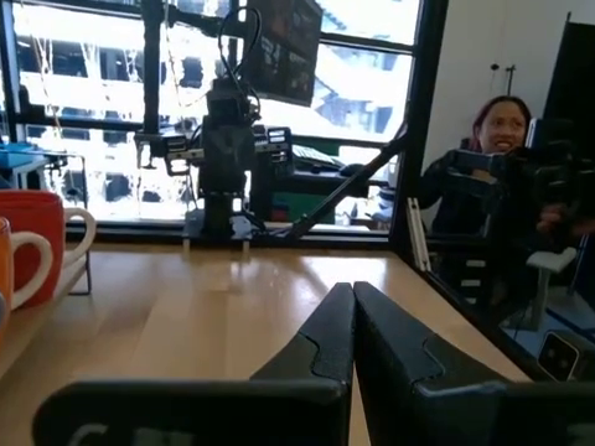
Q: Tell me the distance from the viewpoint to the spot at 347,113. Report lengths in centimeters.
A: About 335.1 centimeters.
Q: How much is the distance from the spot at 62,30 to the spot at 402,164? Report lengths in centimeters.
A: Around 316.6 centimeters.
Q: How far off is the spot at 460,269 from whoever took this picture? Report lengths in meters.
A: Its depth is about 0.841 meters.
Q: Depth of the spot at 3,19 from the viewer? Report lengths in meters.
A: Depth: 2.882 meters.
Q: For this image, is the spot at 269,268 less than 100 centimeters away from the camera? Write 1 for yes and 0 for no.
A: 1
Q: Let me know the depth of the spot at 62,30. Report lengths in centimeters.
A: Somewhere near 295.5 centimeters.
